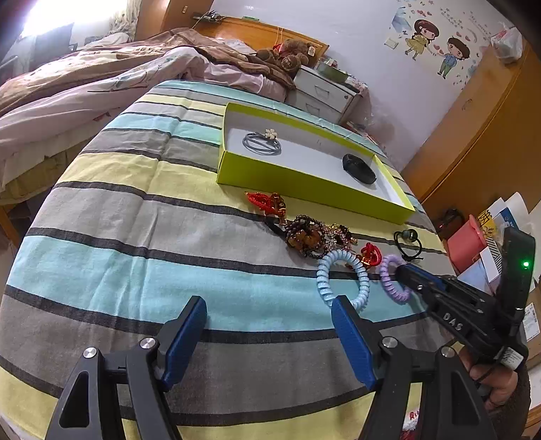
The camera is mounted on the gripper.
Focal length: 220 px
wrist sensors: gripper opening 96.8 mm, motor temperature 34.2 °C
Operator: Measure the striped table at (132, 241) to the white nightstand at (326, 93), straight line. Measure in centimeters.
Robot: In the real scene, the striped table at (132, 241) and the white nightstand at (326, 93) are separated by 138.5cm, point to point.
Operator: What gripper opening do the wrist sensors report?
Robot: The reported gripper opening is 96.8 mm.
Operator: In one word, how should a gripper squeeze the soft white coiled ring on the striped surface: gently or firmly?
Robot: Gently
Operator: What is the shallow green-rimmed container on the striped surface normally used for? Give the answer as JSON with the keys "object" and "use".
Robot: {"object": "tray", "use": "holding small items"}
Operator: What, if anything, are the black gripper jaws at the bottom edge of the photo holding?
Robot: They are not holding anything.
Operator: What depth does the camera see the striped table at (132, 241) at, in centimeters?
Robot: The estimated depth of the striped table at (132, 241) from the camera is 12.6cm.
Operator: Give me the direct distance from the surface at (453, 233) to the surface at (196, 185). Measure in centimeters.
Robot: In the real scene, the surface at (453, 233) and the surface at (196, 185) are separated by 123.7cm, point to point.
Operator: Distance of the white nightstand at (326, 93) from the lens, in centimeters?
Robot: Along the camera's viewing axis, the white nightstand at (326, 93) is 116.0cm out.
